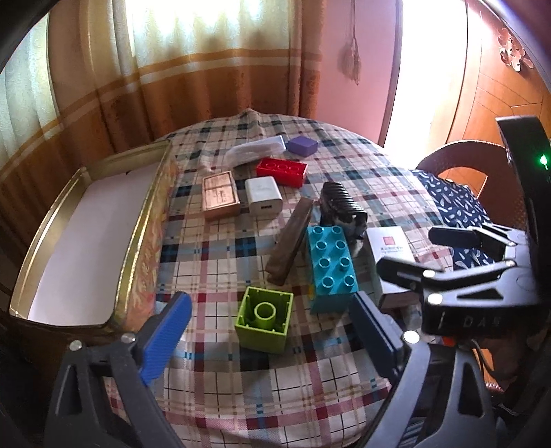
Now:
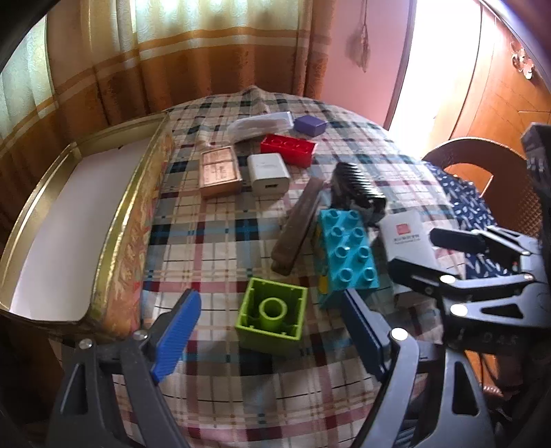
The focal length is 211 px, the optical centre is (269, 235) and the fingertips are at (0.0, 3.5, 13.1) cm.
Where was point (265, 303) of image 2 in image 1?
[258, 307]
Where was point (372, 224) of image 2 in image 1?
[358, 237]
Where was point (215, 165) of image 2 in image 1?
[216, 190]
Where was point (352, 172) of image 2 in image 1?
[337, 190]
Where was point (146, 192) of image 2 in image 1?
[156, 215]
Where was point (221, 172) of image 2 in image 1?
[222, 196]
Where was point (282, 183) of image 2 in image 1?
[276, 204]
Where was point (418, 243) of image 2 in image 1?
[401, 253]
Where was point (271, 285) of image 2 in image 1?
[264, 292]
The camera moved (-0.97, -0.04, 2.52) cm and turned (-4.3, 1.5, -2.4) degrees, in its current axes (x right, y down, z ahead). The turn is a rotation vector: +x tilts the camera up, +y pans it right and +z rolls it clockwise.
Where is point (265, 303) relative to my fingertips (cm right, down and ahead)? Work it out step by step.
Same point in image 1: (258, 307)
Lens distortion: small
Corrected for the turn = (258, 307) rotated by (4.3, -1.5, 2.4) degrees = (250, 289)
Shift in x = 250 - 265 = -15 px
Pixels from centre = 250 - 269 = -19 px
Depth = (focal length * move right - pixels from centre * move ahead) / shift = (211 * (-0.97) - (-19) * 2.52) / (-15) = (-204.67 - (-47.88)) / (-15) = -156.79 / (-15) = 10.5 cm
Right of the camera = (x - centre x) * depth / focal length = (265 - 269) * 10.5 / 211 = -0.2 cm
Down from the camera = (y - centre y) * depth / focal length = (303 - 235) * 10.5 / 211 = 3.4 cm
From the fingertips = (right, down, depth) - fingertips = (-0.2, 3.4, 10.5) - (0.0, 3.5, 13.1) = (-0.2, -0.1, -2.6) cm
Would the fingertips close on that exact spot? yes
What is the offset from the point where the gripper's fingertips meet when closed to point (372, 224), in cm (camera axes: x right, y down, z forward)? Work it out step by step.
Same point in image 1: (358, 237)
Lens distortion: too large to triangulate
Depth by eye: about 16.5 cm
Right of the camera: about 8.8 cm
Down from the camera: about -0.9 cm
From the fingertips = (right, down, depth) - fingertips = (8.8, -0.9, 16.5) - (0.0, 3.5, 13.1) = (8.8, -4.4, 3.4) cm
Would the fingertips close on that exact spot? no
